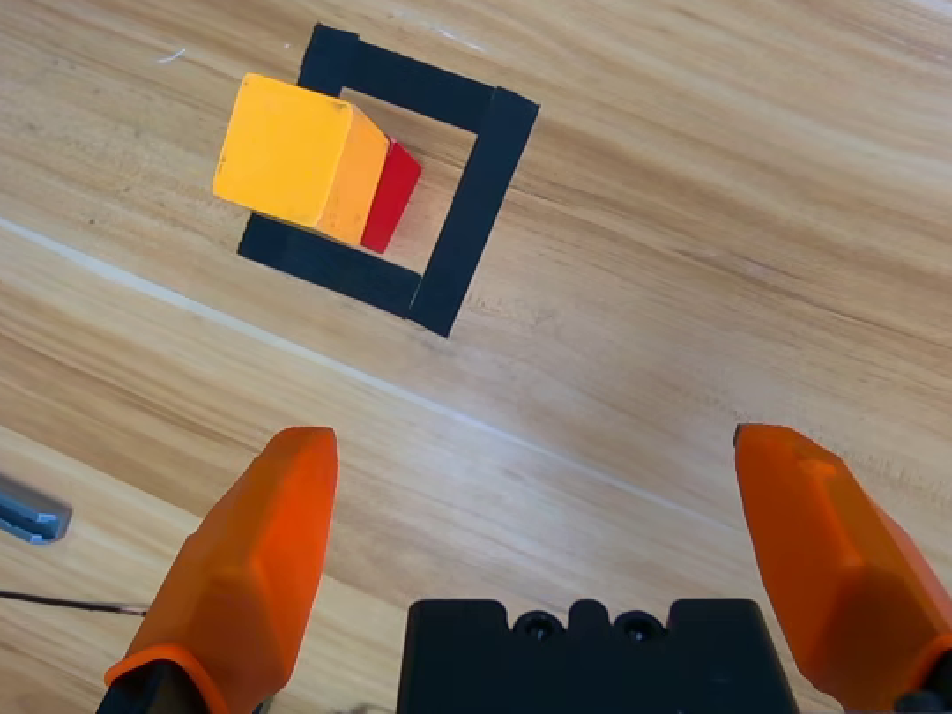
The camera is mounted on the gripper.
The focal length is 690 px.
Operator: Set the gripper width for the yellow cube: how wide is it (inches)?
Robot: 2.0 inches
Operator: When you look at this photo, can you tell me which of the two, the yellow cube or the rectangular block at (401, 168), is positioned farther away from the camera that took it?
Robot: The rectangular block
